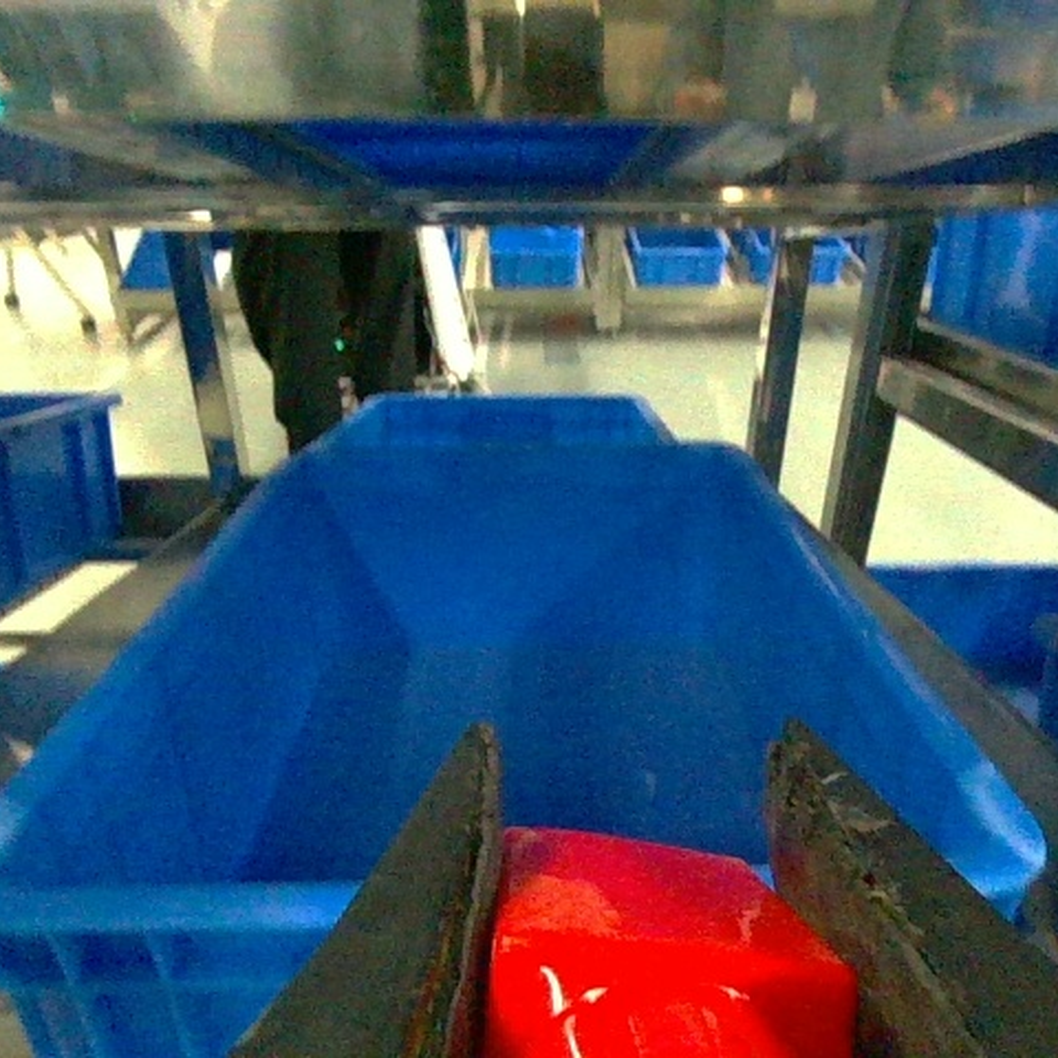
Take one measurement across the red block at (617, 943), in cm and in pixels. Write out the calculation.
Actual span ≈ 3.0 cm
Edge pixels: (494, 943), (825, 943)
Apparent span = 825 − 494 = 331 px
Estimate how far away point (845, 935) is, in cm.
7.6
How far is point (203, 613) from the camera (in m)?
0.427
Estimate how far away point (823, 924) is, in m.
0.080
